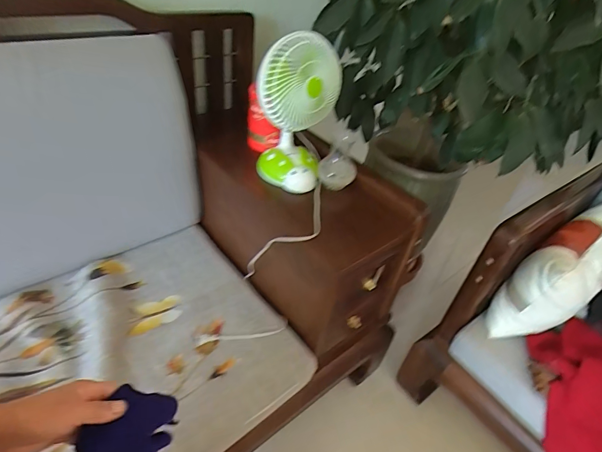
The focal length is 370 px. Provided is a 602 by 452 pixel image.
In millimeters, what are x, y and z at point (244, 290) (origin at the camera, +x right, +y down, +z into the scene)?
(-160, 182, 1048)

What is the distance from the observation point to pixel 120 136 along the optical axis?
1.00m

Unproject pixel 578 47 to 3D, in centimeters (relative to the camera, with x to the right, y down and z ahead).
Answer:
(68.4, -44.1, 91.6)

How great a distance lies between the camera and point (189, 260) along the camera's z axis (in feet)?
3.58

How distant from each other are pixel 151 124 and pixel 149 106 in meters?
0.07

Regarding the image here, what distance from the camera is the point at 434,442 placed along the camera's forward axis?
123.8cm

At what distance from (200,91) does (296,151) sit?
0.47m

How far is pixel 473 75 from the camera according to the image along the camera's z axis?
0.88m

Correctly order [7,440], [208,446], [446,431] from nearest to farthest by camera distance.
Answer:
[7,440] < [208,446] < [446,431]

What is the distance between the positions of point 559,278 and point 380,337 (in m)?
0.55

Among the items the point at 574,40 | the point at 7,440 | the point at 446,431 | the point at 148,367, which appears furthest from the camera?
the point at 446,431

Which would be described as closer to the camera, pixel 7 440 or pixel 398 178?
pixel 7 440

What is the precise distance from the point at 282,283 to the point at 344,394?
2.050ft

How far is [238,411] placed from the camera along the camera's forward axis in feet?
2.55

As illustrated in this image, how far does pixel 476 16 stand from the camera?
0.86 meters

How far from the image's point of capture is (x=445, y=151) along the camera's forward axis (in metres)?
1.16

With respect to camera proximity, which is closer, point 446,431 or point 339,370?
point 339,370

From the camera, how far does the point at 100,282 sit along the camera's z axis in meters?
0.97

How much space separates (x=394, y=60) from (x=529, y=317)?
0.79 meters

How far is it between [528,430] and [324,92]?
98.2 centimetres

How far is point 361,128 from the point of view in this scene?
4.426ft

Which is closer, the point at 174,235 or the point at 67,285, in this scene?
the point at 67,285

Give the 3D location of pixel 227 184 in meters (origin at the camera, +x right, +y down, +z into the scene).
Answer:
(-0.221, -0.122, 1.105)
